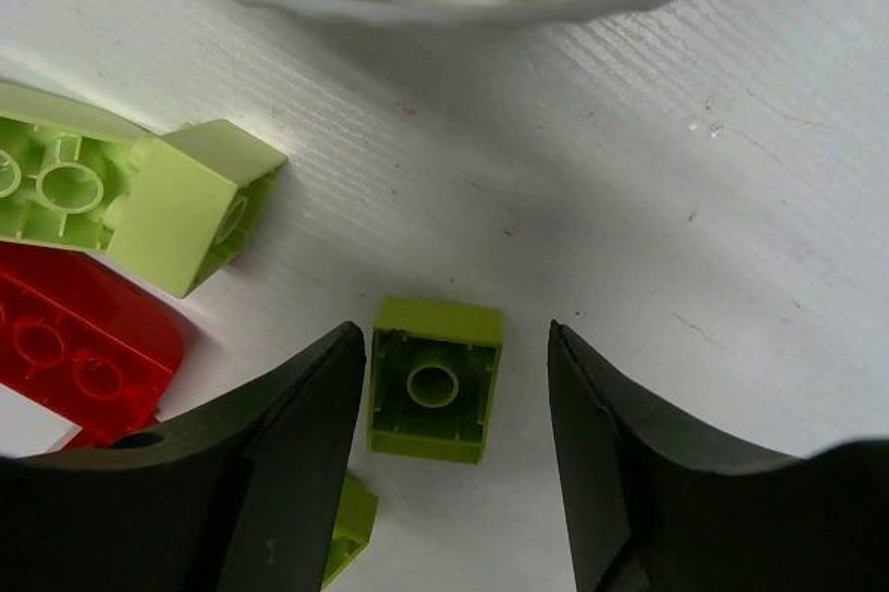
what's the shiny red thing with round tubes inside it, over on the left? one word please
brick
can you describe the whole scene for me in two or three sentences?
a dark two-fingered gripper is reaching over a pale, scuffed surface, with a green toy brick lying open side up between its fingers. more green bricks and a red one are off to the left, some partly hidden or cut off. the edge of something whitish shows at the top.
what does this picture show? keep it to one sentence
it's a close view of black gripper fingers on either side of a green toy brick on a pale surface, with other green and red bricks nearby.
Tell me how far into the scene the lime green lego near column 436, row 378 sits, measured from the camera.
Approximately 151 mm
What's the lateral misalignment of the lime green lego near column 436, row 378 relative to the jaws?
5 mm to the left
